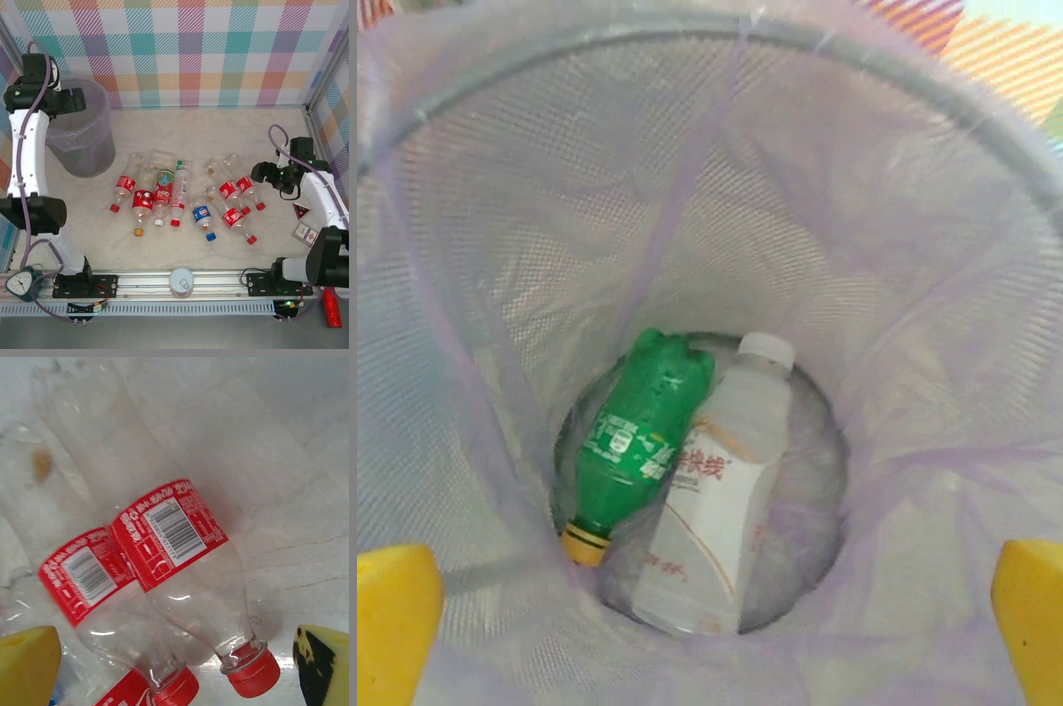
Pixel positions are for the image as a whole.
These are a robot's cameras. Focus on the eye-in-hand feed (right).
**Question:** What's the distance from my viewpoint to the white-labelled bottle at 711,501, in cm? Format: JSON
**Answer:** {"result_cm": 38}

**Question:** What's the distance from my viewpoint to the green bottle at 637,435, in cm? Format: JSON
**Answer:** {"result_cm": 40}

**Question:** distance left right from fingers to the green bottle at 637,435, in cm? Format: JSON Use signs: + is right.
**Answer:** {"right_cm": -5}

